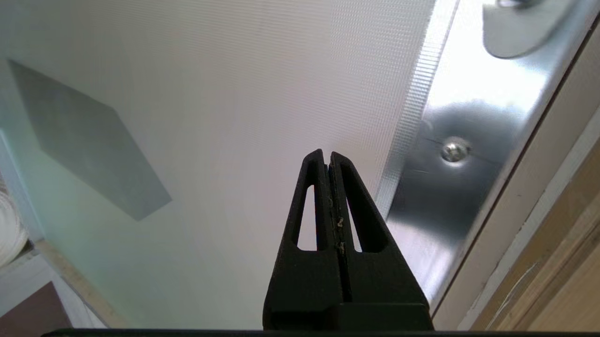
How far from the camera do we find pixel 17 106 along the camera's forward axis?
41.0 centimetres

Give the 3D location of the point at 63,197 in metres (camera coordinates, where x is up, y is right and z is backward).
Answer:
(-0.044, -0.356, -0.448)

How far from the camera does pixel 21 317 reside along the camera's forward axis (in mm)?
576

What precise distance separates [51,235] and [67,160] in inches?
9.63

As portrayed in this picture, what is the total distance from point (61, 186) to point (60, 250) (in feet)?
0.636

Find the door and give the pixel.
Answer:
(211, 117)

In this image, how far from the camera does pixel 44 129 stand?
0.396m

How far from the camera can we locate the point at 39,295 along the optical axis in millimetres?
595

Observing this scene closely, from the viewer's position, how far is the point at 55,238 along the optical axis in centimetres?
53.8

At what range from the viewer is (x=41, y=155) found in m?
0.436

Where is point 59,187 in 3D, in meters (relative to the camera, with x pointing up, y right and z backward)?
(-0.030, -0.359, -0.444)

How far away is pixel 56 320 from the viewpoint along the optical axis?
25.42 inches

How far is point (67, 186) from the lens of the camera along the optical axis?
42.9 centimetres
